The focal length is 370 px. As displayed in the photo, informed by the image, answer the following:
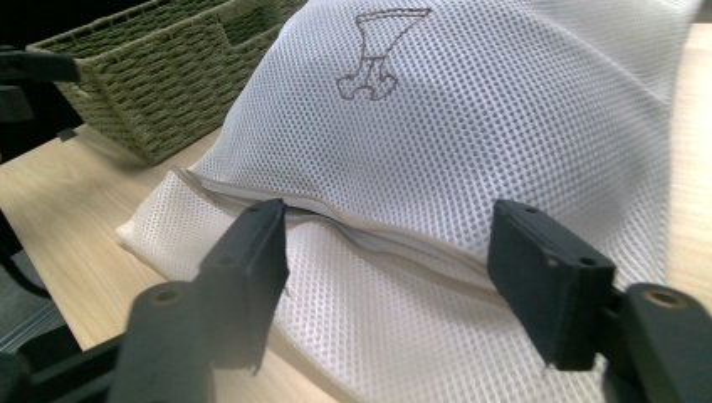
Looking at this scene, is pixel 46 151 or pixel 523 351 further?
pixel 46 151

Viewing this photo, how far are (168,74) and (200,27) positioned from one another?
6.3cm

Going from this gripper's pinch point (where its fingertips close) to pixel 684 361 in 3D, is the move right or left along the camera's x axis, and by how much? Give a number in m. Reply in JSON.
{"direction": "right", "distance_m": 0.038}

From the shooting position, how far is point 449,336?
7.17 inches

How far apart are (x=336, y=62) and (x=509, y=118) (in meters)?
0.120

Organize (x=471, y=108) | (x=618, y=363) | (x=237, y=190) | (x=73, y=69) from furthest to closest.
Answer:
(x=73, y=69) → (x=237, y=190) → (x=471, y=108) → (x=618, y=363)

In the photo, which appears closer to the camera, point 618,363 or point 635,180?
point 618,363

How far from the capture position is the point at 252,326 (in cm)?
7.3

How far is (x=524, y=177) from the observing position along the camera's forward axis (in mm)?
180

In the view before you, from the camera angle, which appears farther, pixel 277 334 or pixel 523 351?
pixel 277 334

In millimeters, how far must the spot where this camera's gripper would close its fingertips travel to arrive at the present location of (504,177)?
97

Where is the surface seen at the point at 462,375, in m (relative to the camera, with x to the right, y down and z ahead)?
(0.049, 0.080, 0.166)

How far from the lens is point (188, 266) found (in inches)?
10.45

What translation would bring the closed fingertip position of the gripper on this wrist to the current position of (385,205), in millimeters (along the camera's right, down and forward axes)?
(8, -4, 98)

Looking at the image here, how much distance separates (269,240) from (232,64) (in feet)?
1.348

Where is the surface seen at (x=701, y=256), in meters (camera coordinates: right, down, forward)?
(0.181, 0.029, 0.190)

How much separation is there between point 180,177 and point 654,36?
1.259ft

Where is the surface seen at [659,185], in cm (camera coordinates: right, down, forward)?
(17.9, -0.9, 21.4)

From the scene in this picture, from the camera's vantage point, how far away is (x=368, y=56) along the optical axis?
0.770 ft

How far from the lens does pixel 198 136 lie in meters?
0.429

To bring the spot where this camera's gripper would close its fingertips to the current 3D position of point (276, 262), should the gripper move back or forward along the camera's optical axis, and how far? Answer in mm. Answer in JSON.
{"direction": "back", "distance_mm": 24}

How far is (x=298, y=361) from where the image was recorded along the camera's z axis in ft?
0.639

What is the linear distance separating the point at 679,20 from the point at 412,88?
218mm

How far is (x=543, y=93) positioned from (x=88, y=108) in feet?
1.585

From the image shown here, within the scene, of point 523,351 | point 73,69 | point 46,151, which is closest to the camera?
point 523,351

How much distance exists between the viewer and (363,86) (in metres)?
0.230

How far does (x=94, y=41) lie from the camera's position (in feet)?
1.753
